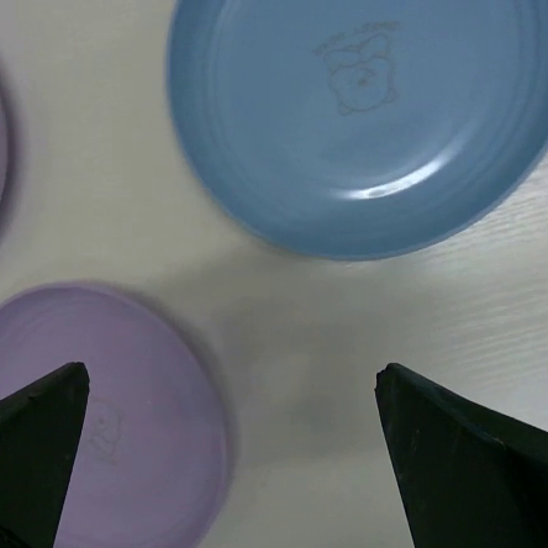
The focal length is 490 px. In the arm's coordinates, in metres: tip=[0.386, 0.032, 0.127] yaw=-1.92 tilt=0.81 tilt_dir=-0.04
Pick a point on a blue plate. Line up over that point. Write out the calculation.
Blue plate: at (356, 128)
Spot straight below the gripper: (308, 317)
Gap right in the picture: about 0.026 m
Gap up in the picture: about 0.104 m
Picture right, in the arm's axes = (cos(yaw), sin(yaw)) = (cos(-1.92), sin(-1.92)) = (-0.342, -0.940)
Picture up, in the arm's axes = (-sin(yaw), cos(yaw)) = (0.940, -0.342)
Move = gap right * picture right + gap up * picture up = 0.026 * (-0.342, -0.940) + 0.104 * (0.940, -0.342) = (0.089, -0.060) m
Goal = tip + move = (0.386, 0.032) + (0.089, -0.060) = (0.475, -0.028) m
Distance to move = sqrt(0.089^2 + (-0.060)^2) = 0.107 m
Lined up to begin with (within 0.02 m)? 0.107 >= 0.02, so no
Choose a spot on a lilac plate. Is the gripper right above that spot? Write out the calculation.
Lilac plate: at (149, 478)
Spot straight below the gripper: (308, 317)
Gap right in the picture: about -0.105 m
Gap up in the picture: about -0.111 m
Picture right, in the arm's axes = (cos(yaw), sin(yaw)) = (cos(-1.92), sin(-1.92)) = (-0.342, -0.940)
Picture up, in the arm's axes = (-sin(yaw), cos(yaw)) = (0.940, -0.342)
Move = gap right * picture right + gap up * picture up = -0.105 * (-0.342, -0.940) + (-0.111) * (0.940, -0.342) = (-0.068, 0.137) m
Goal = tip + move = (0.386, 0.032) + (-0.068, 0.137) = (0.318, 0.169) m
Distance to move = sqrt((-0.068)^2 + 0.137^2) = 0.153 m
Lined up (within 0.02 m)? 0.153 >= 0.02, so no
